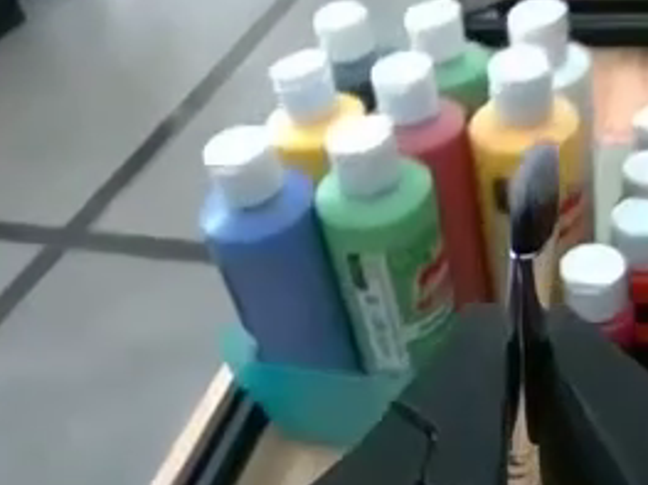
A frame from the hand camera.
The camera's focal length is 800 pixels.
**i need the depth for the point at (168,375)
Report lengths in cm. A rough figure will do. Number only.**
165

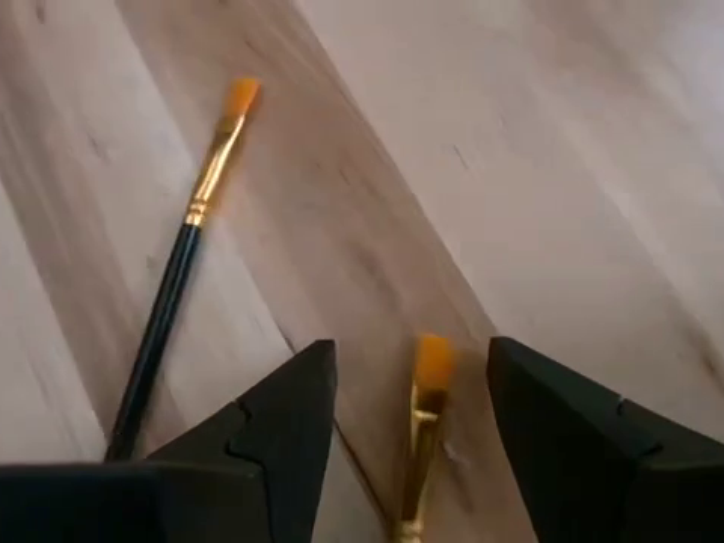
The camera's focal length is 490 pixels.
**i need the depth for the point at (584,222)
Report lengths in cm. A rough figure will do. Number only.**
12

